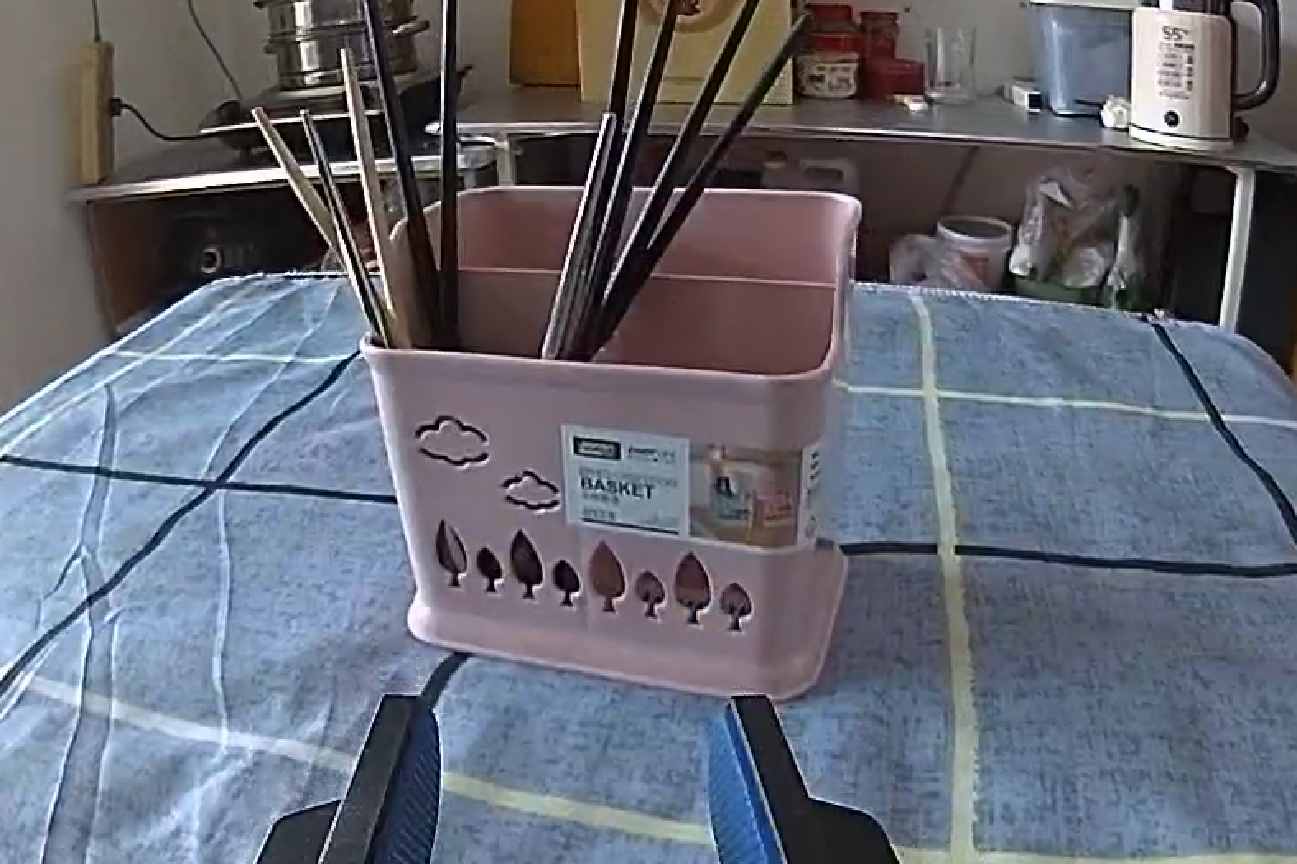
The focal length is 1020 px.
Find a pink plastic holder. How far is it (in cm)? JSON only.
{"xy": [614, 517], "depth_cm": 30.5}
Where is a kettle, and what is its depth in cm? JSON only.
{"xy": [1180, 27], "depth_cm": 98.2}
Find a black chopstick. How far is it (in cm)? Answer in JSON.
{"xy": [659, 198], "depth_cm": 29.8}
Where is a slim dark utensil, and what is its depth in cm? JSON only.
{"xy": [412, 190], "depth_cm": 33.0}
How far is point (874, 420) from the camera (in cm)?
47.7
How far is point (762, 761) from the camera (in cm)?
10.5
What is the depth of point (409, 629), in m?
0.359
